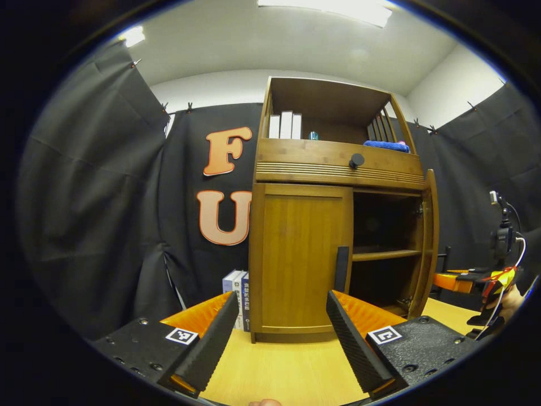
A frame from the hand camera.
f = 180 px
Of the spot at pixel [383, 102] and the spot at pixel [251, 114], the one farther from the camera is the spot at pixel [251, 114].
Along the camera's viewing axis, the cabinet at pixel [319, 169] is 484mm out.
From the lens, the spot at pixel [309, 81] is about 643mm away.
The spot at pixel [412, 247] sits 470mm from the camera.
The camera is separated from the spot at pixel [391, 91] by 1610mm.
